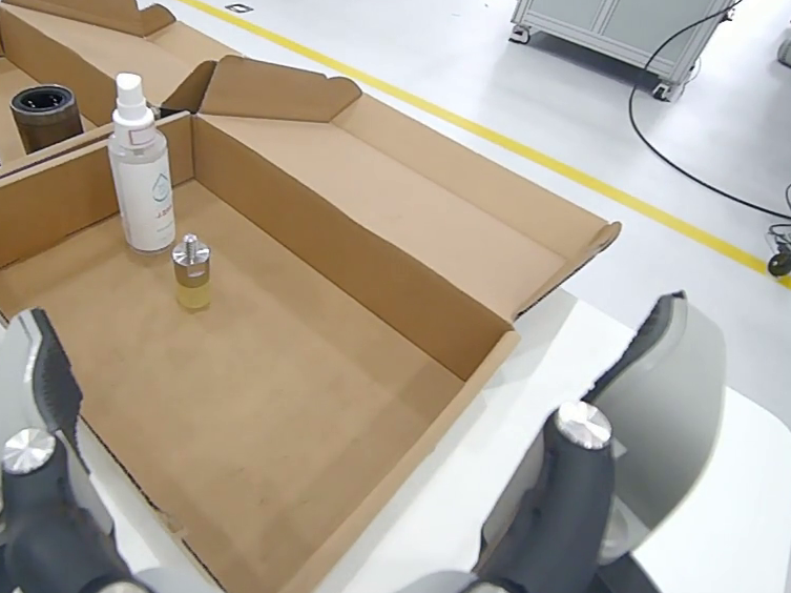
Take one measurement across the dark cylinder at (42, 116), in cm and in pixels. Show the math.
Real size ≈ 5.1 cm
Opposite edges: (16, 125), (75, 105)
Apparent size = √((75 - 16)² + (125 - 105)²) = 62 px
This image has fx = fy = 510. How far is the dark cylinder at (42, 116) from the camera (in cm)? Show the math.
Distance = focal length × real size / apparent size = 510 × 5.1 / 62 = 42.0 cm
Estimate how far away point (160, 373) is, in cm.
33.8
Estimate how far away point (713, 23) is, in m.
2.218
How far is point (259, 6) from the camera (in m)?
2.558
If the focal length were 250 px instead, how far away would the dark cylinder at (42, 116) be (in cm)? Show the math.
Distance = focal length × real size / apparent size = 250 × 5.1 / 62 = 20.6 cm
